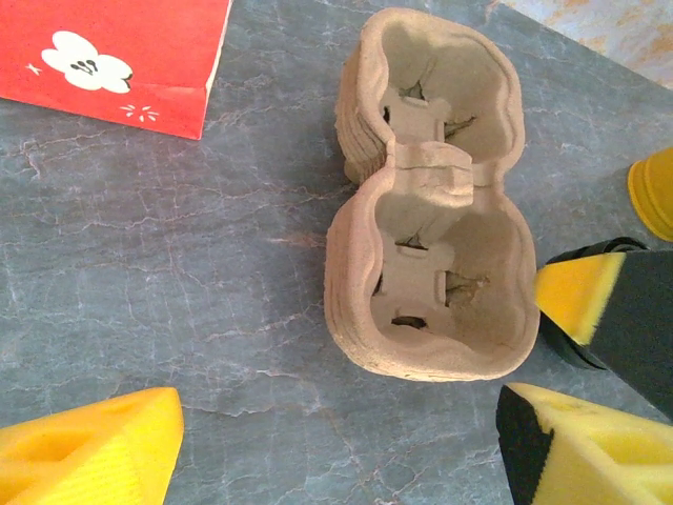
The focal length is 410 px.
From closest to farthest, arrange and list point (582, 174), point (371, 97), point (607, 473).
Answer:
point (607, 473)
point (371, 97)
point (582, 174)

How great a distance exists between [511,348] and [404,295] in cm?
6.3

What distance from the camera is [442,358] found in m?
0.19

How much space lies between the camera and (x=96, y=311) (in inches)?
8.29

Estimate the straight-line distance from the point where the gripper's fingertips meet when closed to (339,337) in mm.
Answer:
112

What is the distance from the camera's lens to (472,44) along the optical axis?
0.26 metres

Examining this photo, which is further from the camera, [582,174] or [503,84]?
[582,174]

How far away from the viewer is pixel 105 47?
0.18 metres

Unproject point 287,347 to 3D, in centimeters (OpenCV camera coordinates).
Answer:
(-2.6, 5.5, 24.3)

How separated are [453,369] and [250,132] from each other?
192mm

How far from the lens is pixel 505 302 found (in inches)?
8.49

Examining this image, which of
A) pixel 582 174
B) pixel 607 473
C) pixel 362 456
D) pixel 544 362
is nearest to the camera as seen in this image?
pixel 607 473

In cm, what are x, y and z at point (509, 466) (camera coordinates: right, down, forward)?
(3.8, 4.5, 8.7)

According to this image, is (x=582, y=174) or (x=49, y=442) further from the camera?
(x=582, y=174)

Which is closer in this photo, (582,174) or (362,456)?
(362,456)

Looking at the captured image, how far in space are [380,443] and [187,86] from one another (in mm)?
226

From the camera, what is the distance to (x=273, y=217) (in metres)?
0.26

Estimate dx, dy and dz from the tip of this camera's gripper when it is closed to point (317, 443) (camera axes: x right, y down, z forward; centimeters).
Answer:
(-0.9, 7.3, 14.1)

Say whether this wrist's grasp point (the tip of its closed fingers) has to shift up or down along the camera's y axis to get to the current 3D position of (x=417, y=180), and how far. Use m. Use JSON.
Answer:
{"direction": "up", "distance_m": 0.074}

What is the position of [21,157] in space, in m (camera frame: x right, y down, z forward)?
(-0.164, -0.051, 0.217)

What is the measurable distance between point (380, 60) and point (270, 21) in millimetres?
124

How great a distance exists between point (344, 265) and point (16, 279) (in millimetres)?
161

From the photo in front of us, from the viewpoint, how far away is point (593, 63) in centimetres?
46.8

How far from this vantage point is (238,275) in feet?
0.80

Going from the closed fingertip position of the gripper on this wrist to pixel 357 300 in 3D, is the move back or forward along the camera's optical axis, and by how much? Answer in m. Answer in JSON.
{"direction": "forward", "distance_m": 0.090}

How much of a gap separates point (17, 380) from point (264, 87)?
0.731 feet

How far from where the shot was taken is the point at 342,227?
0.690 ft
